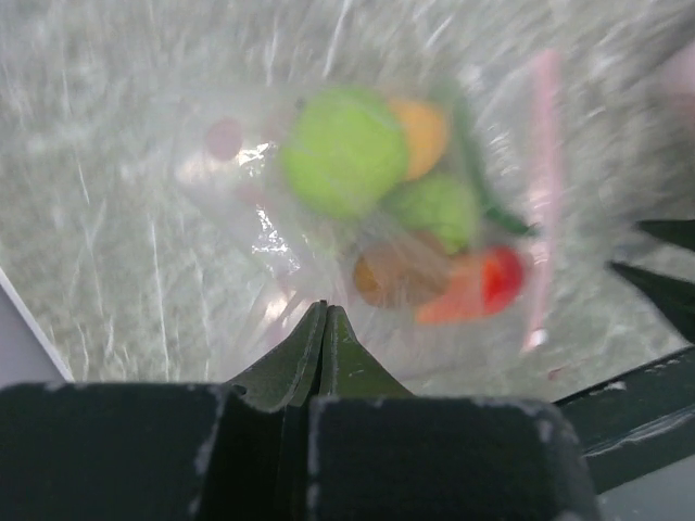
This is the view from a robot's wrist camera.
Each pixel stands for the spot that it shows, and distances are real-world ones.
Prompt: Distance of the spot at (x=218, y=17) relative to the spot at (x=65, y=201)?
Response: 19.0 centimeters.

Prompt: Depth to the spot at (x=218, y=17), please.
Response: 31.8 centimeters.

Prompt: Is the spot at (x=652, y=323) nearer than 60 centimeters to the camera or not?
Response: Yes.

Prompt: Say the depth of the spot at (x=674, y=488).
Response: 45.9 centimeters.

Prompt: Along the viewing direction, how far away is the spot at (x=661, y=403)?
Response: 43.2 centimeters.

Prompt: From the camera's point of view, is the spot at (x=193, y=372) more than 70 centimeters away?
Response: No.

